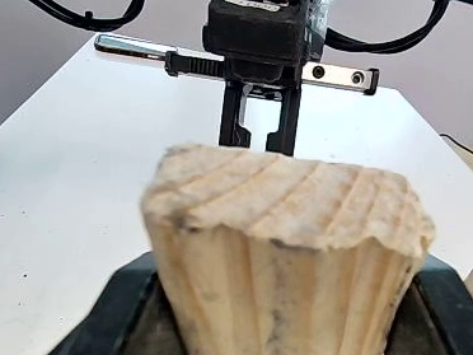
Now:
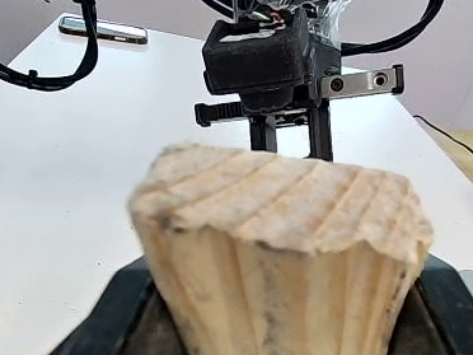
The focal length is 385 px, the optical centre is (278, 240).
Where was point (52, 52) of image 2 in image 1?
[89, 67]
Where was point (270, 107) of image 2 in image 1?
moved
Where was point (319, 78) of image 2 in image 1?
moved
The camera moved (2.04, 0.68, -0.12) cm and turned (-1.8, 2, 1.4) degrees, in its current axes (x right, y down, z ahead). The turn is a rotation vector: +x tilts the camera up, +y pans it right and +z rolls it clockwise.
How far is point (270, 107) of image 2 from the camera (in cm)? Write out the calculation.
In image 1: it moved, so can't triangulate
Estimated depth ≈ 20.1 cm
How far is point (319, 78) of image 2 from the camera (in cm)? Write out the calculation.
In image 1: it moved, so can't triangulate
Estimated depth ≈ 20.2 cm
